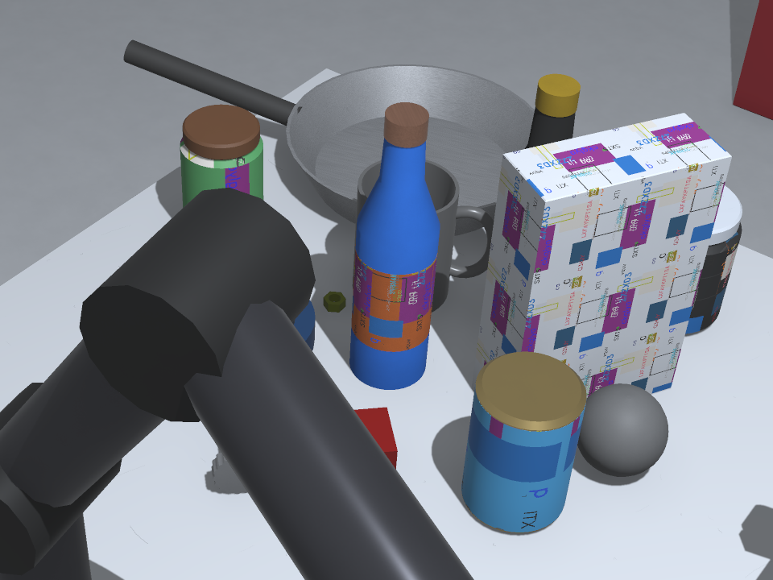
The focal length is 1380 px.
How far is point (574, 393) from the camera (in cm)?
90.8
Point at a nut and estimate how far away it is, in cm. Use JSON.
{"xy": [334, 301], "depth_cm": 113.3}
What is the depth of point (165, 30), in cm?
311.7
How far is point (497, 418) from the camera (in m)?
0.89
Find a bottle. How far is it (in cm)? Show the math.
Position in the image: (395, 259)
Edge pixels: (356, 243), (437, 248)
Span in pixels = sqrt((437 - 356)^2 + (248 - 243)^2) = 81 px
Actual span ≈ 5.8 cm
Distance = focal length * actual span / span in pixels = 1380 * 5.8 / 81 = 98.8 cm
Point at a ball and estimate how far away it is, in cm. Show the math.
Position in the image: (622, 430)
Edge pixels: (615, 476), (633, 385)
Span in pixels = sqrt((633 - 615)^2 + (476 - 385)^2) = 93 px
Actual span ≈ 6.5 cm
Distance = focal length * actual span / span in pixels = 1380 * 6.5 / 93 = 96.5 cm
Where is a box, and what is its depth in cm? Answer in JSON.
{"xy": [602, 250], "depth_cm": 93.8}
